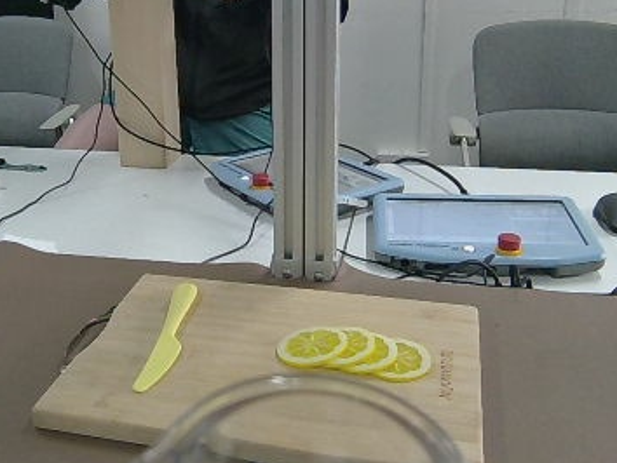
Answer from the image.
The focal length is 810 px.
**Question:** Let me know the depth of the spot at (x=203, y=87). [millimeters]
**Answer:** The camera is 1685 millimeters from the spot at (x=203, y=87).

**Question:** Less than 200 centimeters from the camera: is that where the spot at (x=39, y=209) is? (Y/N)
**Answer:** Y

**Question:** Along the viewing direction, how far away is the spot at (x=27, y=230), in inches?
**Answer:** It's about 48.4 inches away.

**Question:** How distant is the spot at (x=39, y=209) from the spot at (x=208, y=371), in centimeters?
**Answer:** Around 75.6 centimeters.

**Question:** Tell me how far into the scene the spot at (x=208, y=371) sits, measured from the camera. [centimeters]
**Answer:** 66.1 centimeters or so.

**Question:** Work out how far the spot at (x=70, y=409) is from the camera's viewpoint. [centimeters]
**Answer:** Close to 61.1 centimeters.

